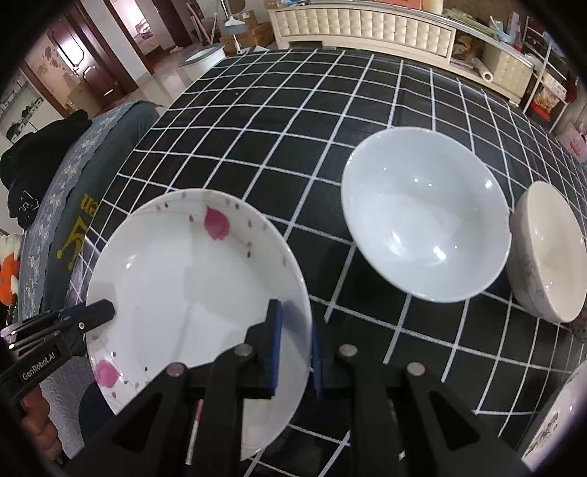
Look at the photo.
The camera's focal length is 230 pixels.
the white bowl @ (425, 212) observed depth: 143 millimetres
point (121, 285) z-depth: 153 millimetres
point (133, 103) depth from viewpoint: 408 millimetres
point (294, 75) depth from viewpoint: 255 millimetres
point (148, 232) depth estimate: 154 millimetres
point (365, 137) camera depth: 193 millimetres
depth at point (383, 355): 131 millimetres
